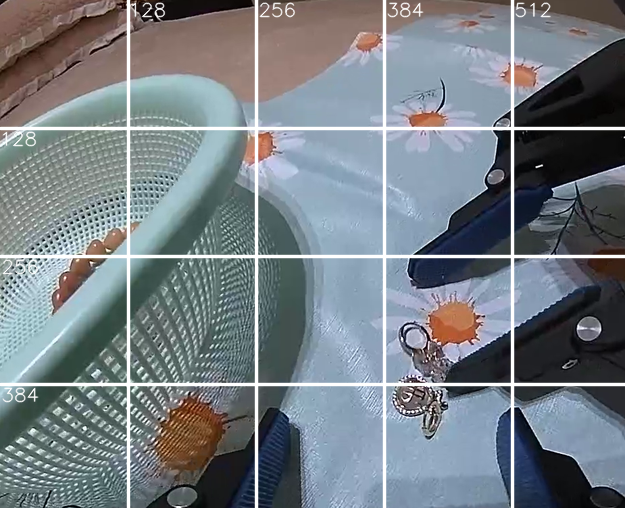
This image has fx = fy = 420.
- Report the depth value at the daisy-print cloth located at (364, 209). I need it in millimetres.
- 189 millimeters
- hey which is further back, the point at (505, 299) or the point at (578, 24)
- The point at (578, 24)
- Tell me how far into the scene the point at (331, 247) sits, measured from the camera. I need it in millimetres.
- 176 millimeters
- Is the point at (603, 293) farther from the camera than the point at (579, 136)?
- No
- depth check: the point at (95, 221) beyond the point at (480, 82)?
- No
